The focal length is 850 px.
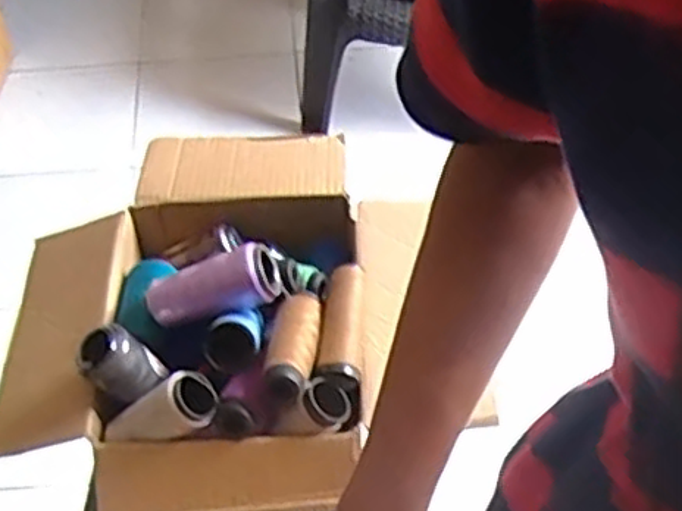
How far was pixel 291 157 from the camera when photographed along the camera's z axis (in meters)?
0.892

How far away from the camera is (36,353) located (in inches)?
29.22

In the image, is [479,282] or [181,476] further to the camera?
[181,476]

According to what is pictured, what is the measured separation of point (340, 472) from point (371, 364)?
9.6 cm

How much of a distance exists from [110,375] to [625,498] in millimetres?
430

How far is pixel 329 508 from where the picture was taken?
563 millimetres

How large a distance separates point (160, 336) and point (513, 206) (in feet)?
1.435

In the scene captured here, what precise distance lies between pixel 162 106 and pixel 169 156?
48.31 inches

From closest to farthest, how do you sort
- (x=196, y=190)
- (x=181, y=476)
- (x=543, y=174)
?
(x=543, y=174)
(x=181, y=476)
(x=196, y=190)

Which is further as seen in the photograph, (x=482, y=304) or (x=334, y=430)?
(x=334, y=430)

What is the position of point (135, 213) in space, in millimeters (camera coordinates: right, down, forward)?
(-206, -41, 843)

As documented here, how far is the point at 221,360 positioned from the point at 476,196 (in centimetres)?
33.5

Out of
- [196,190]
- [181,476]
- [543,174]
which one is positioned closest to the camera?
[543,174]

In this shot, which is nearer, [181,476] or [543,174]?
[543,174]

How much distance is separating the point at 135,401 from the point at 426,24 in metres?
0.460

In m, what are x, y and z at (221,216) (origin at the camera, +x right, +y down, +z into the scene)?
(-0.125, -0.038, 0.873)

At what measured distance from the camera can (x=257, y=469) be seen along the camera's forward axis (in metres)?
0.660

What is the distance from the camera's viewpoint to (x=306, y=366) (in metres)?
0.684

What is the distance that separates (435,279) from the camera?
43.9cm

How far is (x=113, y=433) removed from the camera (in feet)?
2.285

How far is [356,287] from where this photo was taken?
74.3cm

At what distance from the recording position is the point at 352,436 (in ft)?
2.198

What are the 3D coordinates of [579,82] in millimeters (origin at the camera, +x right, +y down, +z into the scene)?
(70, -50, 265)
